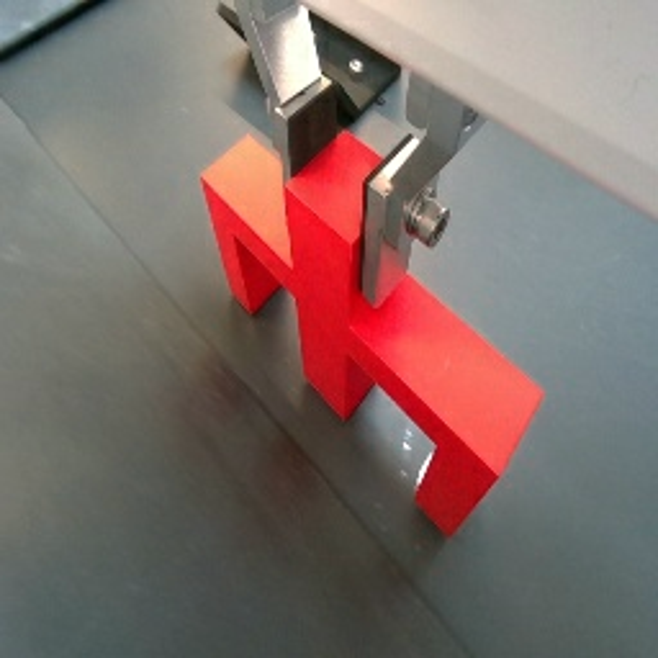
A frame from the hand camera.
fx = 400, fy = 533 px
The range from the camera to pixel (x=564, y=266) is 0.250 m.
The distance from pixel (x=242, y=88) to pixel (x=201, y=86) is 0.035 m.
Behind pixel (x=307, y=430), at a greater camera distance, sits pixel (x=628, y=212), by 0.058 m.
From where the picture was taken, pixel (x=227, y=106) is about 0.317 m away.
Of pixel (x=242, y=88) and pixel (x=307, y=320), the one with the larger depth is pixel (x=242, y=88).
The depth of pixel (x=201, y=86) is 0.328 m.
